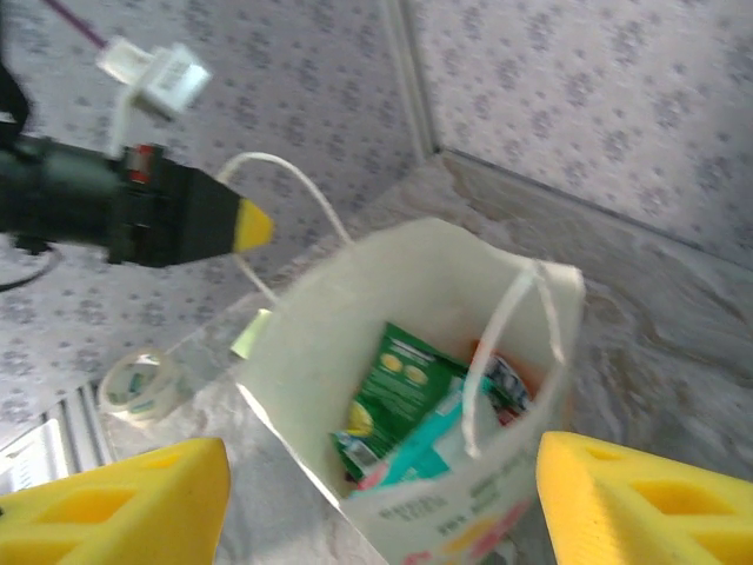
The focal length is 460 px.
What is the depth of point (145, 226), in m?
0.255
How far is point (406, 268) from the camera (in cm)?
37.8
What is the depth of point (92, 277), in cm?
65.0
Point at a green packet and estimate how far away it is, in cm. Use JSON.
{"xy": [412, 376], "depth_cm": 38.9}
